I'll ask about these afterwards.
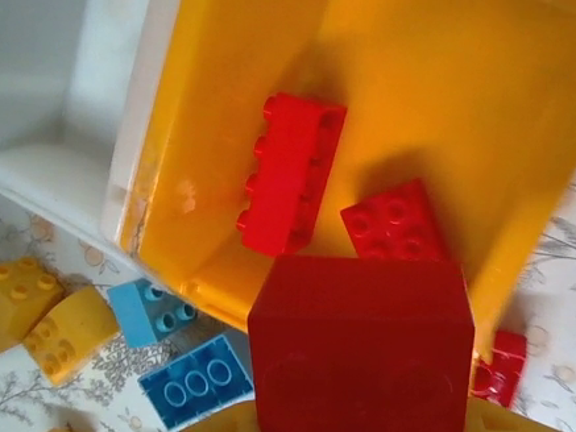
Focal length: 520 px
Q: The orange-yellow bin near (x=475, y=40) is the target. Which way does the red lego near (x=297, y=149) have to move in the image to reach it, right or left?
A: Right.
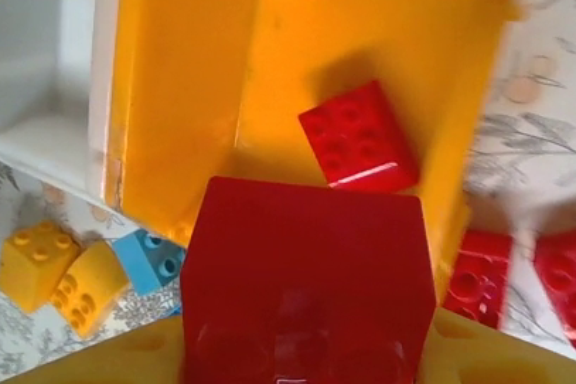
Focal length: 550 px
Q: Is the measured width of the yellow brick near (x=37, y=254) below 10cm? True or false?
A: True.
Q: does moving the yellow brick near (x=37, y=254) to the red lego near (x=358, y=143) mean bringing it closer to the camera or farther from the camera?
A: Closer.
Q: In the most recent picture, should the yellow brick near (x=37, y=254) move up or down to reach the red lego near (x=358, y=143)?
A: Up.
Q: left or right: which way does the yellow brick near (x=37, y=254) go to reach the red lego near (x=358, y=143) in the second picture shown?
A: Right.
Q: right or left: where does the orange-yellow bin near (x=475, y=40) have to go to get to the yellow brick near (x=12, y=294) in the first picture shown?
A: Left.
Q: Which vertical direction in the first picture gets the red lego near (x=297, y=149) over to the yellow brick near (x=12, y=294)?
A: Down.
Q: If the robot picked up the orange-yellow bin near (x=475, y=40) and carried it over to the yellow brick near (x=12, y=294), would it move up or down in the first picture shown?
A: Down.
